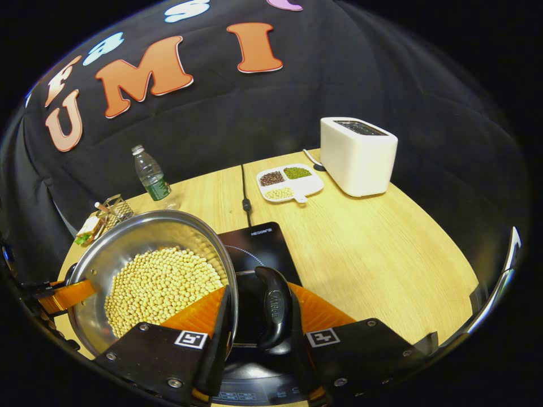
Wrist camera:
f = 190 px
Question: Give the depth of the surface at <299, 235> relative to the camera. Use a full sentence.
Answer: The surface at <299, 235> sits 31.8 cm from the camera.

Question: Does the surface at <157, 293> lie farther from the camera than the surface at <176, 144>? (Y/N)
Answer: N

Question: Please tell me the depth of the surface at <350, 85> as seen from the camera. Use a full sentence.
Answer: From where the picture was taken, the surface at <350, 85> is about 51.5 cm away.

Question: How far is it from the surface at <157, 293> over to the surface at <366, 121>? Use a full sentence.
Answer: The straight-line distance between the surface at <157, 293> and the surface at <366, 121> is 89.0 cm.

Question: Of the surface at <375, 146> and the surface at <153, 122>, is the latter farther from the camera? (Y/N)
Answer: Y

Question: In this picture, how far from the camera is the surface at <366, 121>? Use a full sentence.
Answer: Looking through the camera, the surface at <366, 121> is about 62.5 cm away.

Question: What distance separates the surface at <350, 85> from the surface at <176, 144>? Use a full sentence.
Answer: distance from the surface at <350, 85> to the surface at <176, 144> is roughly 71.6 cm

